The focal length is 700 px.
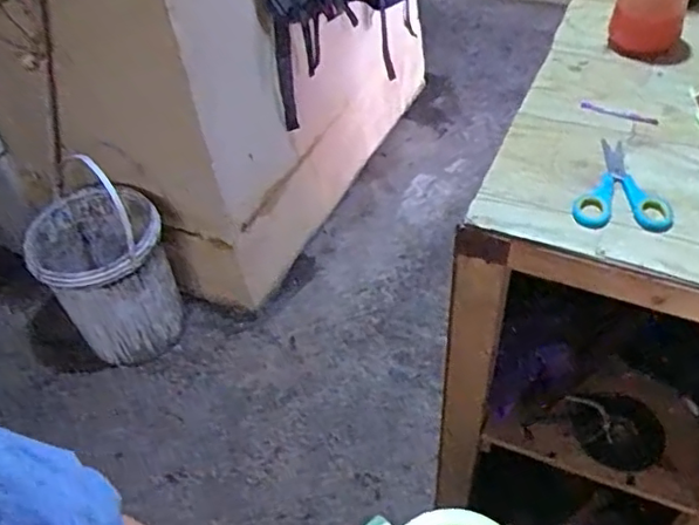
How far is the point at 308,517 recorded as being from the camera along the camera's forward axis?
1.51 m

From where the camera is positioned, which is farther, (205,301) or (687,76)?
(205,301)

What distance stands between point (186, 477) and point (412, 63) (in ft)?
4.94

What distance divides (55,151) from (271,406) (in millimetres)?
836

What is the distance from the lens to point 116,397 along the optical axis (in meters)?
1.82

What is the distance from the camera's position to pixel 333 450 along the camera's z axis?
5.367 ft

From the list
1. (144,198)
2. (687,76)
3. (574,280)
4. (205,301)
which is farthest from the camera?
(205,301)

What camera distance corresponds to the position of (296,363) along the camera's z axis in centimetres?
181.7

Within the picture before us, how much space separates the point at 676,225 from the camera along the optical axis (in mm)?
579

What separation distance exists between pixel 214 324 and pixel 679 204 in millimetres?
1536

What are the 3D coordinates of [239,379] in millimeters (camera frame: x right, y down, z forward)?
(-282, 299, 1781)

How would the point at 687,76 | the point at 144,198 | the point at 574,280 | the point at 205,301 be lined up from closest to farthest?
the point at 574,280
the point at 687,76
the point at 144,198
the point at 205,301

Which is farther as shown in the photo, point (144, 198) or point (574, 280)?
point (144, 198)

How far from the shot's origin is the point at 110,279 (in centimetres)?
161.7

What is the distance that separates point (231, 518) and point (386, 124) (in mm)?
1279

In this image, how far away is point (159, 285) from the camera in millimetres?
1763

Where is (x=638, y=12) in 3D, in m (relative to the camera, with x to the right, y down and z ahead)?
(0.308, -0.267, 0.743)

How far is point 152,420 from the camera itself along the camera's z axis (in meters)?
1.76

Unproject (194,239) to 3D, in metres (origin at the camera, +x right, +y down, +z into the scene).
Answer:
(-0.418, -0.062, 1.879)

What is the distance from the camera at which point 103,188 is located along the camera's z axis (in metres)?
1.75

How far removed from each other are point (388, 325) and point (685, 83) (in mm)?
1220

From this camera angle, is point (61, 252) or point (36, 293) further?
point (36, 293)

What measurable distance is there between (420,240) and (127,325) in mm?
843
